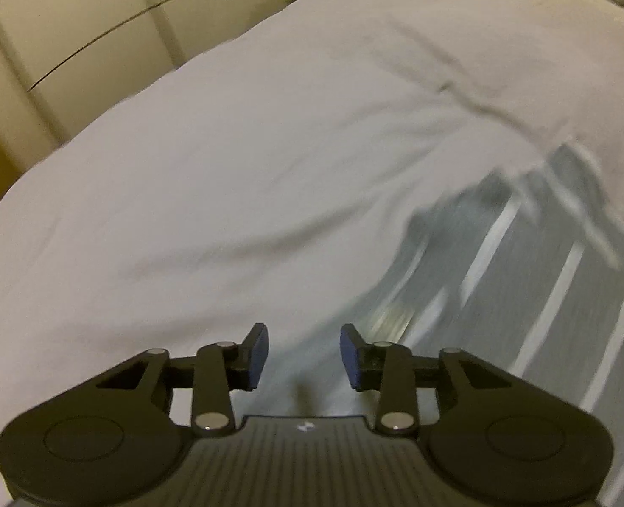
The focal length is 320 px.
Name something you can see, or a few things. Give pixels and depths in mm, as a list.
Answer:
- white bed sheet (226, 174): 343 mm

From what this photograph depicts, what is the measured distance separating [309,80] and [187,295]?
35.4 cm

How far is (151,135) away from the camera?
43.2 cm

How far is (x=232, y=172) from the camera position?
1.125 ft

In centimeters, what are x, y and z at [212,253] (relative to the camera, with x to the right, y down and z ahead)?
(-9.2, 0.0, 28.6)

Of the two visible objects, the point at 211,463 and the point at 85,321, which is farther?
the point at 85,321

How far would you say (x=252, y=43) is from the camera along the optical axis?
58.1cm

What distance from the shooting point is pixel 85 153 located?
477 mm

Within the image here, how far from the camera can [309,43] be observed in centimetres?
50.4

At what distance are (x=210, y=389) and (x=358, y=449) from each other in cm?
4.1

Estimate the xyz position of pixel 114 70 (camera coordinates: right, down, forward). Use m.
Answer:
(-0.951, -0.898, 1.120)

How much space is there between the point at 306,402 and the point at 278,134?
300 millimetres

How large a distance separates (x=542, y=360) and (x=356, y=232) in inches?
7.49

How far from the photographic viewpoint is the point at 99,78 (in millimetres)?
1091

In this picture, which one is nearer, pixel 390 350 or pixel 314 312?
pixel 390 350

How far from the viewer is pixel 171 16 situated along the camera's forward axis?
44.34 inches

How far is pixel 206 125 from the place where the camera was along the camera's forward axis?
40.9cm

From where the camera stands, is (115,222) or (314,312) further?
(115,222)
